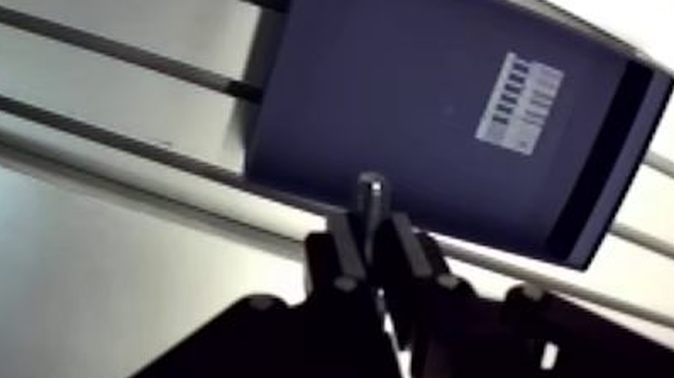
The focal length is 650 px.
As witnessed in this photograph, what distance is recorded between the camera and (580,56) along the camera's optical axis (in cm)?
33.3

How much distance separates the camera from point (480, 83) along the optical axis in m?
0.336

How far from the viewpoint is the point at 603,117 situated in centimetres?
35.0

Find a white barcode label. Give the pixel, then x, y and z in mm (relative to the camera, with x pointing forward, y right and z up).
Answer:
(522, 105), at (343, 102, 44)

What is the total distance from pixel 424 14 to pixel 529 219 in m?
0.138

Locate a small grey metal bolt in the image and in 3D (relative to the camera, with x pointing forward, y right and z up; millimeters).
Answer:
[371,195], at (175, 9, -2)

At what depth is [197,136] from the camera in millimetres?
343

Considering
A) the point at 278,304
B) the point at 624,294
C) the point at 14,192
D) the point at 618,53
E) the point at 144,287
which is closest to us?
the point at 278,304

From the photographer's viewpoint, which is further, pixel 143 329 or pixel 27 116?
pixel 143 329

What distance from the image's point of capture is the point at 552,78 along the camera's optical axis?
1.107 ft

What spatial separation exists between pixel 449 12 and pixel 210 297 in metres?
0.211

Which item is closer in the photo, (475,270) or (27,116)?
(27,116)

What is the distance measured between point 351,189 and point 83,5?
0.566 feet

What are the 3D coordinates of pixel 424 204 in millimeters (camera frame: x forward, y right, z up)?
(364, 49, -9)

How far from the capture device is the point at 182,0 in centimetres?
31.1

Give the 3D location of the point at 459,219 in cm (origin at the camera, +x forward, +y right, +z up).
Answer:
(36.9, 7.1, -1.7)

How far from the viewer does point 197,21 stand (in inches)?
12.44

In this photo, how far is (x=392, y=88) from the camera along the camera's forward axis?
0.333 metres

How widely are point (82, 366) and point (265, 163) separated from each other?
0.638 feet
